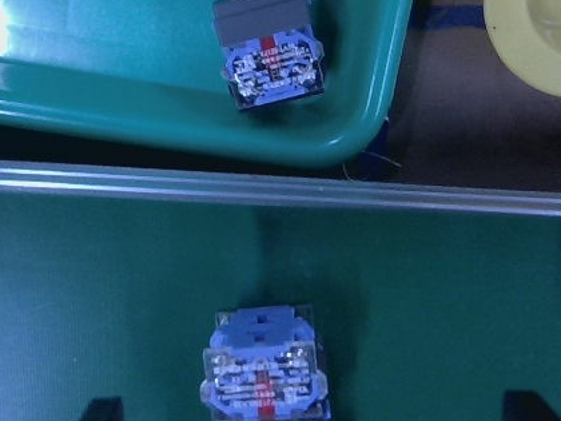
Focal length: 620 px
### what is distance between the surface at x=242, y=31 and the button @ x=266, y=377
4.5 inches

### Let me check the distance from the surface at x=249, y=173 to the surface at x=107, y=354.
3.2 inches

### Tell me the distance from the camera to the button @ x=266, y=377.
7.3 inches

### Let me know the depth of the surface at x=43, y=281.
7.9 inches

